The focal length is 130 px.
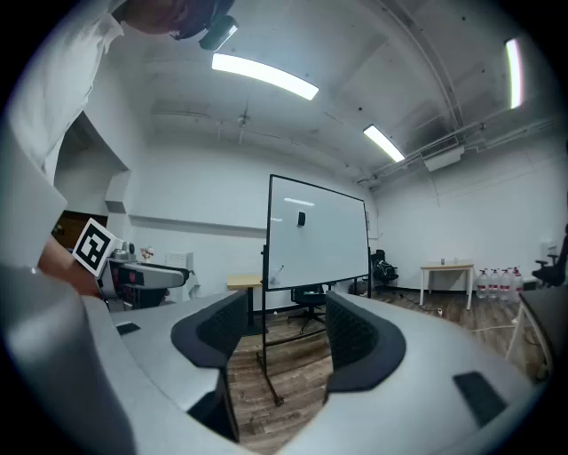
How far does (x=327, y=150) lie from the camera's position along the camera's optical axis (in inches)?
104.37

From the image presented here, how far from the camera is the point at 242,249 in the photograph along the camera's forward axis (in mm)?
2142

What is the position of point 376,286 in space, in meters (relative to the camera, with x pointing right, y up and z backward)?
(2.610, -1.706, -3.203)

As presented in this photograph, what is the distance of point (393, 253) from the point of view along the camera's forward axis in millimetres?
3179

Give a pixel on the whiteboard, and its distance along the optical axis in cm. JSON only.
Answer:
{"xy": [318, 234], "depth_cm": 117.3}

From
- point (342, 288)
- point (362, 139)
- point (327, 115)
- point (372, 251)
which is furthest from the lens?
point (372, 251)

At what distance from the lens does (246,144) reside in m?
2.381

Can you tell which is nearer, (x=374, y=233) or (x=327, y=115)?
(x=327, y=115)

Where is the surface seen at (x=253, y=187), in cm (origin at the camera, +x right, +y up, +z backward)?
(-56.7, 69.4, -232.1)

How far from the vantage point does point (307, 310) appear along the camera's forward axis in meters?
2.249

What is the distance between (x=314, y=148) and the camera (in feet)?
8.195

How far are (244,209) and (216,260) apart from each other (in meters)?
0.952

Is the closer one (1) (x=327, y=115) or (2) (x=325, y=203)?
(2) (x=325, y=203)

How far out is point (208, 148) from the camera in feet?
6.753

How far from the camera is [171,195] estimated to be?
1.730m

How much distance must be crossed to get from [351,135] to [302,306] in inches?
142.87

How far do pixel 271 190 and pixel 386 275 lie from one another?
3.659m

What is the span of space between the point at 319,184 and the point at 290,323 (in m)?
2.841
